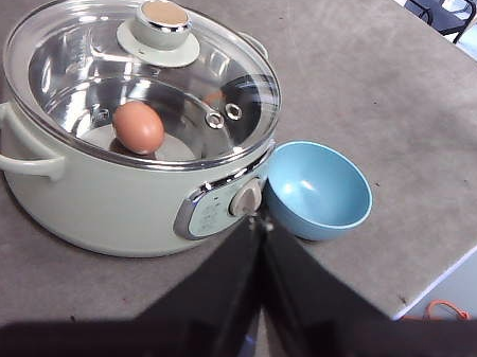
Operator: Say someone nudges the blue bowl seen at [317, 193] straight toward the middle of the picture. Would it slide right or left?
Robot: Left.
Operator: If someone wants the gripper to back off from the egg seen at [138, 124], which way, right or left, should they move it in the camera's view?
Robot: Right.
Operator: If the blue bowl seen at [317, 193] were shoved to the right across the picture, would it head toward the edge or the middle?
Robot: The edge.
Operator: With y measured downward from the top of the image, whose center has the higher y number, the egg seen at [138, 124] or the lid seen at [88, 54]?
Robot: The egg.
